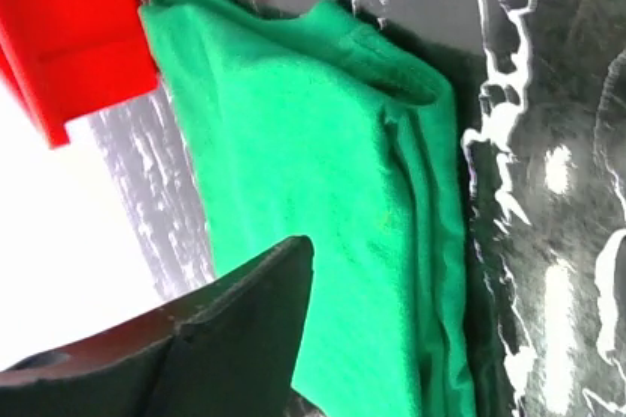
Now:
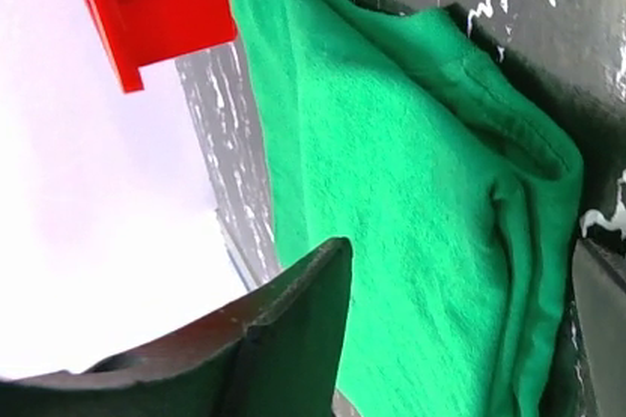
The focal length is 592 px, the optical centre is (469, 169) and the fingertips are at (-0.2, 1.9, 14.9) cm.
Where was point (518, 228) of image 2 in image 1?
[409, 147]
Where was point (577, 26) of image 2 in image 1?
out of view
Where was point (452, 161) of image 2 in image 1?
[354, 109]
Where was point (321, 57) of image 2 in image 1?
[236, 61]
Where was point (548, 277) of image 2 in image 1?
[443, 194]
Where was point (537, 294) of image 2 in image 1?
[438, 211]
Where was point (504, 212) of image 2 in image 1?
[396, 135]
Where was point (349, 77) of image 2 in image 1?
[262, 69]
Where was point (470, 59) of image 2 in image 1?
[356, 31]
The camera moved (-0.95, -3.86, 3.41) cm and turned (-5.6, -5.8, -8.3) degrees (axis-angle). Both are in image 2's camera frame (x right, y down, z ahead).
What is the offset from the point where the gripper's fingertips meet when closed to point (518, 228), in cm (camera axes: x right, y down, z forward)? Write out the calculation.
In image 1: (409, 147)
Lens distortion: small
Without the rotation = (409, 147) rotated by (5.6, 5.8, 8.3) degrees = (477, 85)
Parallax in y = 85 - 228 = -143 px
Pixels from centre = 85 - 169 = -84 px
Depth = (focal length * move down - pixels from centre * move ahead) / parallax = (592 * (-3.86) - (-84) * 3.41) / (-143) = (-2285.12 - (-286.44)) / (-143) = -1998.68 / (-143) = 14.0 cm
Right of the camera = (x - centre x) * depth / focal length = (518 - 469) * 14.0 / 592 = 1.2 cm
Down from the camera = (y - centre y) * depth / focal length = (228 - 169) * 14.0 / 592 = 1.4 cm
Offset = (right, down, depth) - fingertips = (1.2, 1.4, 14.0) - (-0.2, 1.9, 14.9) = (1.4, -0.5, -0.9) cm
Would closing now pinch that exact spot? maybe
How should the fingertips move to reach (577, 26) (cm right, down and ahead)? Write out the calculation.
In image 1: out of view, so can't triangulate
Depth: about 12.9 cm
Right of the camera = (x - centre x) * depth / focal length = (577 - 469) * 12.9 / 592 = 2.4 cm
Down from the camera = (y - centre y) * depth / focal length = (26 - 169) * 12.9 / 592 = -3.1 cm
Offset = (right, down, depth) - fingertips = (2.4, -3.1, 12.9) - (-0.2, 1.9, 14.9) = (2.6, -5.0, -2.0) cm
Would closing now pinch that exact spot? no
